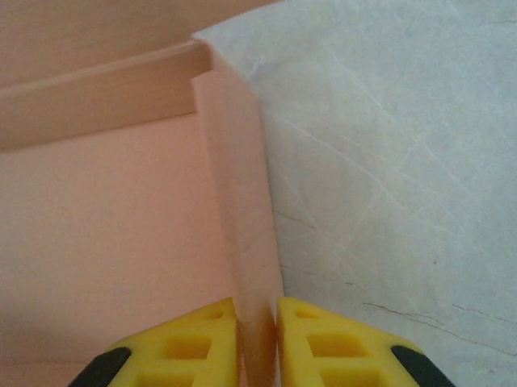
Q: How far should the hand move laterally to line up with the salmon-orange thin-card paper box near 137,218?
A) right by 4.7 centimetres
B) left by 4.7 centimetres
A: B
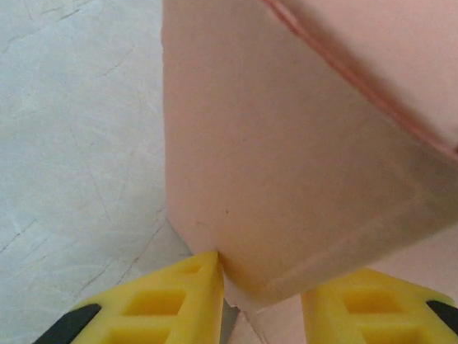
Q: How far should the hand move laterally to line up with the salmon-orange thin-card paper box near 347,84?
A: right by 1.0 centimetres
